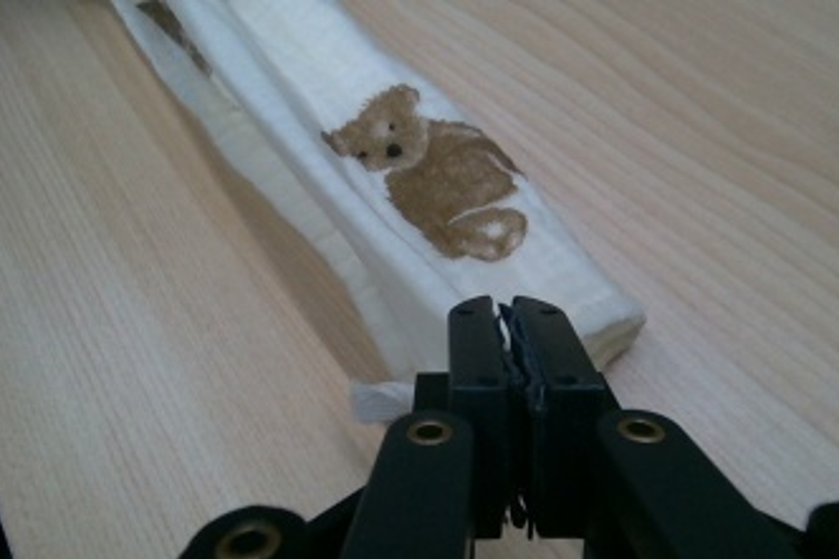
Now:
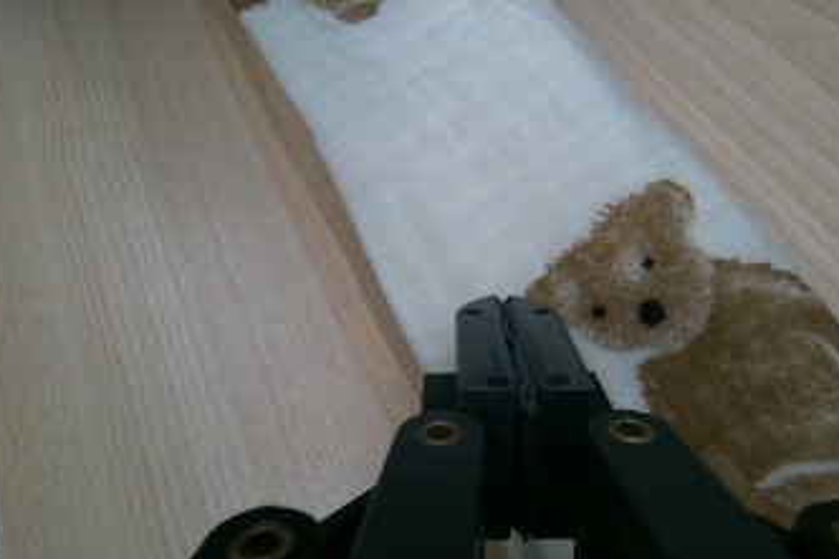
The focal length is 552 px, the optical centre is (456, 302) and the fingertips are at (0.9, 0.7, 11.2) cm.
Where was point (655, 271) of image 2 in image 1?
[396, 130]
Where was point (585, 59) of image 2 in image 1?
[351, 24]
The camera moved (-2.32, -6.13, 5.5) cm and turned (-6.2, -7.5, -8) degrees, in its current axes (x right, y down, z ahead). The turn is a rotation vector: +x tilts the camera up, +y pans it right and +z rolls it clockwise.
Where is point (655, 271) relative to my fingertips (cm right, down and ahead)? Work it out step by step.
In image 1: (396, 130)
Lens distortion: small
Without the rotation = (396, 130) rotated by (6.2, 7.5, 8) degrees = (497, 61)
Shift in y = 61 - 271 = -210 px
Pixels from centre = 61 - 302 = -241 px
Depth = (focal length * move down - pixels from centre * move ahead) / shift = (552 * (-6.13) - (-241) * 5.5) / (-210) = (-3383.76 - (-1325.5)) / (-210) = -2058.26 / (-210) = 9.8 cm
Right of the camera = (x - centre x) * depth / focal length = (655 - 456) * 9.8 / 552 = 3.5 cm
Down from the camera = (y - centre y) * depth / focal length = (271 - 302) * 9.8 / 552 = -0.6 cm
From the fingertips = (right, down, depth) - fingertips = (3.5, -0.6, 9.8) - (0.9, 0.7, 11.2) = (2.6, -1.3, -1.4) cm
Would the fingertips close on that exact spot? maybe
